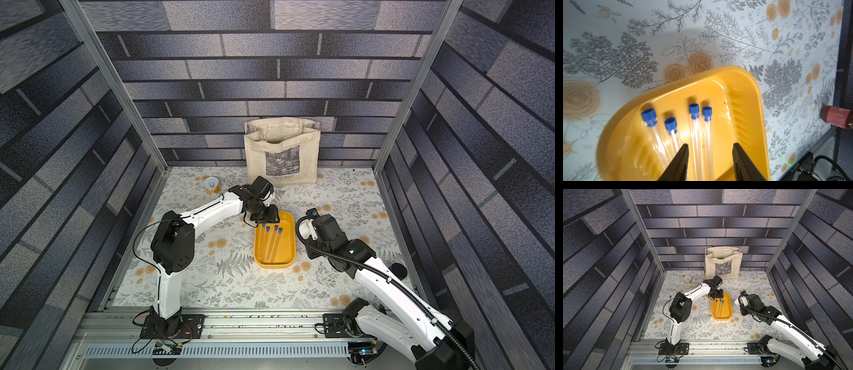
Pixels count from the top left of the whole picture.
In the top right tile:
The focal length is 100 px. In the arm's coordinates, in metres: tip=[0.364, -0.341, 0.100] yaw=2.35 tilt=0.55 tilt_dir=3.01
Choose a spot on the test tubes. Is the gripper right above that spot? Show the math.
Test tubes: pixel (694, 125)
Where the gripper would land: (689, 118)
Gap right in the image ≈ 0.008 m
Gap up in the image ≈ -0.015 m
Image right, in the arm's axes = (cos(yaw), sin(yaw)) = (cos(2.35), sin(2.35)) = (-0.703, 0.711)
Image up, in the arm's axes = (-sin(yaw), cos(yaw)) = (-0.711, -0.703)
Move = gap right · image right + gap up · image up = 0.008 · (-0.703, 0.711) + (-0.015) · (-0.711, -0.703) = (0.005, 0.016) m
Target = tip + move = (0.364, -0.341) + (0.005, 0.016) = (0.369, -0.325) m
Length of the move = √(0.005² + 0.016²) = 0.017 m
Lined up (within 0.02 m)? 0.017 < 0.02, so yes
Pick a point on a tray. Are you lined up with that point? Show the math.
Tray: pixel (740, 113)
Where the gripper would land: (689, 118)
Gap right in the image ≈ 0.080 m
Gap up in the image ≈ 0.003 m
Image right, in the arm's axes = (cos(yaw), sin(yaw)) = (cos(2.35), sin(2.35)) = (-0.703, 0.711)
Image up, in the arm's axes = (-sin(yaw), cos(yaw)) = (-0.711, -0.703)
Move = gap right · image right + gap up · image up = 0.080 · (-0.703, 0.711) + 0.003 · (-0.711, -0.703) = (-0.058, 0.055) m
Target = tip + move = (0.364, -0.341) + (-0.058, 0.055) = (0.306, -0.286) m
Length of the move = √((-0.058)² + 0.055²) = 0.080 m
Lined up (within 0.02 m)? 0.080 ≥ 0.02, so no
